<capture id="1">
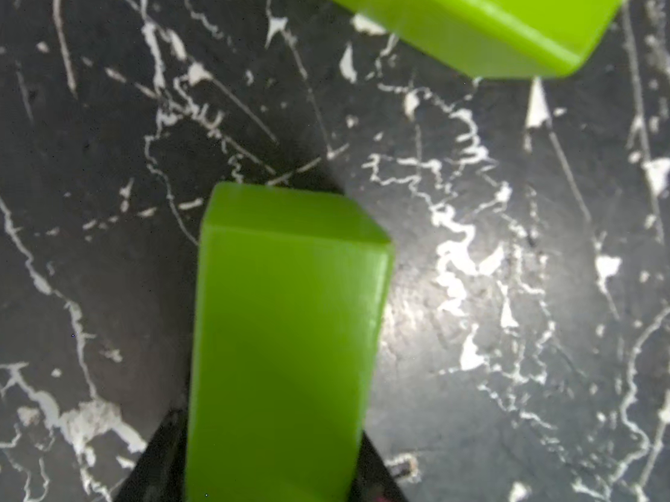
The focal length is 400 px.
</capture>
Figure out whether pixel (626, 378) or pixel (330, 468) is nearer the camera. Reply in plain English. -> Closer: pixel (330, 468)
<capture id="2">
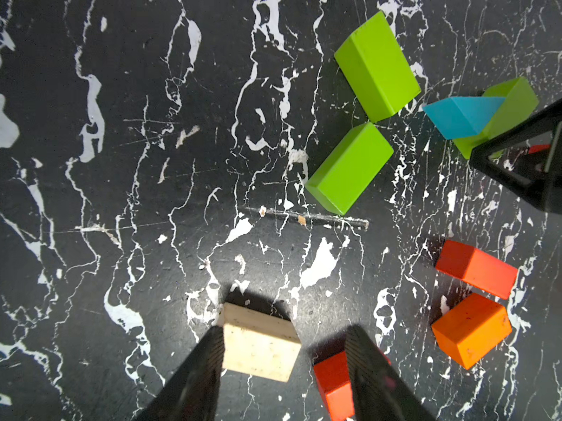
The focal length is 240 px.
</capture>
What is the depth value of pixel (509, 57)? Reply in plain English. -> Looks like 0.216 m.
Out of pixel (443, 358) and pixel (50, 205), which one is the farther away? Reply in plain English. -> I think pixel (443, 358).
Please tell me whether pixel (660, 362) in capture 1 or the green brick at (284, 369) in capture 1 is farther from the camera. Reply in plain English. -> Probably pixel (660, 362) in capture 1.
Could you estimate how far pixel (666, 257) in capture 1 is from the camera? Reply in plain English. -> That's 0.104 m.
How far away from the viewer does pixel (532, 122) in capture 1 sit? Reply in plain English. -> 0.088 m from the camera.
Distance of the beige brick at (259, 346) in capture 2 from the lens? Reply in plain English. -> Close to 0.165 m.
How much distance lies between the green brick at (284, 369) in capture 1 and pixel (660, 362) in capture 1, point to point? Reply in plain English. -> That's roughly 0.095 m.
